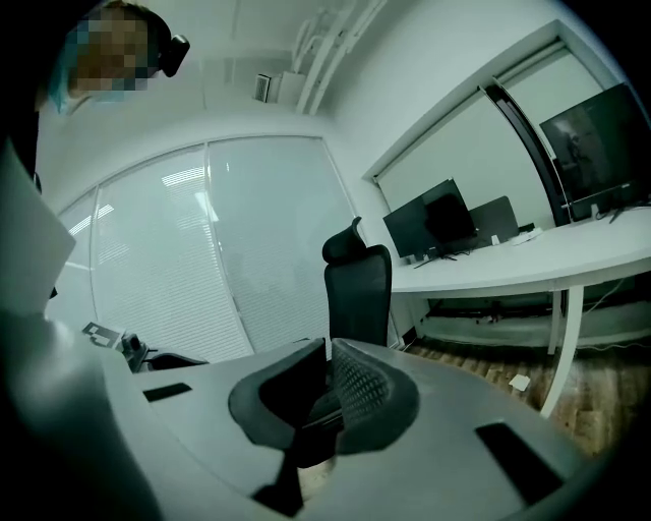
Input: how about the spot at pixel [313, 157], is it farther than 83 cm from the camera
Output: Yes.
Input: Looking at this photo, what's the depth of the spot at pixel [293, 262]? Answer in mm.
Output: Somewhere near 1182 mm.
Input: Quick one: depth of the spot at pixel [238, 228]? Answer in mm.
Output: Estimated at 1061 mm.
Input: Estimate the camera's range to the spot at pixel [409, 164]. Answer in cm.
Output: Somewhere near 131.6 cm.
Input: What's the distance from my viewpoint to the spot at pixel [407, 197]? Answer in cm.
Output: That's 147.5 cm.
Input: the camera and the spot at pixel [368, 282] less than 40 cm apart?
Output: No.
